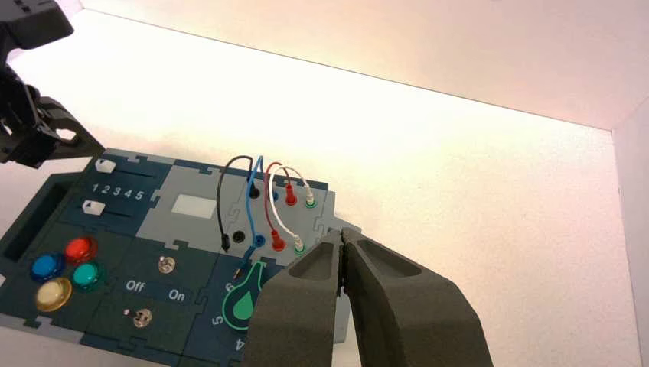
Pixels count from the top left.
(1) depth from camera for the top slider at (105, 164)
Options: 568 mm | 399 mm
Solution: 399 mm
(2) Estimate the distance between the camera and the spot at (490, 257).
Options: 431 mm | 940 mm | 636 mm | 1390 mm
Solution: 431 mm
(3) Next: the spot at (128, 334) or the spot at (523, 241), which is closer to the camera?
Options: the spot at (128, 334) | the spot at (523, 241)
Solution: the spot at (128, 334)
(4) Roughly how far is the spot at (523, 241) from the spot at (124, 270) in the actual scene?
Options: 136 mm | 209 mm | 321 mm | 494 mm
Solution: 494 mm
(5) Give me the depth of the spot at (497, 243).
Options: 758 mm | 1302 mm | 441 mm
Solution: 441 mm
